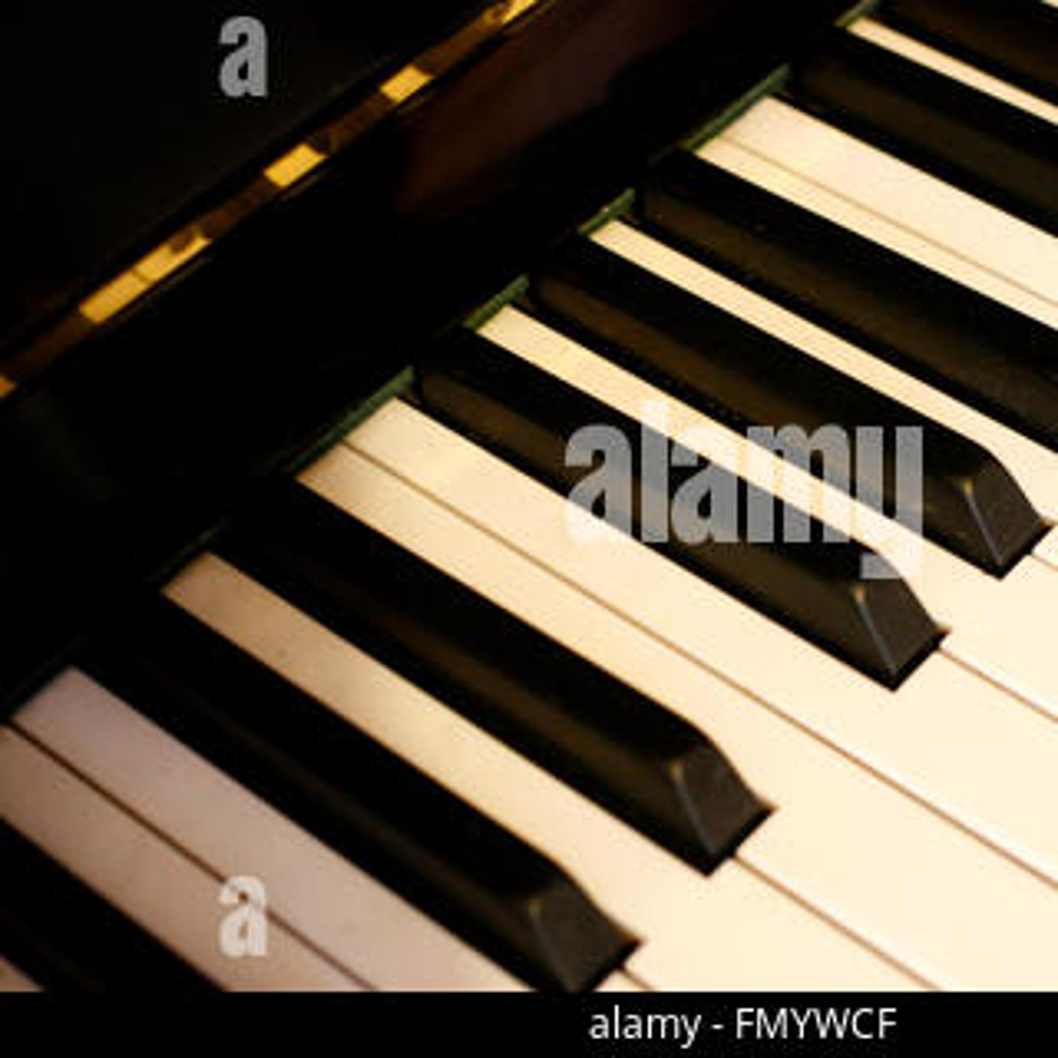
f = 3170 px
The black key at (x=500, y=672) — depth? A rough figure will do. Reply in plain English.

Roughly 49 centimeters.

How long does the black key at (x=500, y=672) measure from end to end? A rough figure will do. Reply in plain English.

About 9 centimeters, I think.

